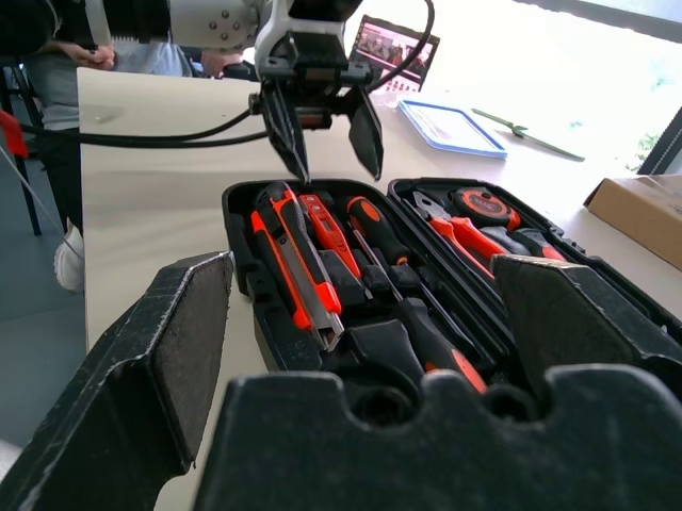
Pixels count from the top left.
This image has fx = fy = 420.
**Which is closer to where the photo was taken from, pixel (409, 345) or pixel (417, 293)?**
pixel (409, 345)

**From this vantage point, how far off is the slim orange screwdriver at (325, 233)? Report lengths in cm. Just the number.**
29.6

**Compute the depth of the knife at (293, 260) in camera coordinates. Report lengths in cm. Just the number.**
26.3

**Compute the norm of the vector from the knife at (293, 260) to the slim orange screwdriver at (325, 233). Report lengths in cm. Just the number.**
4.2

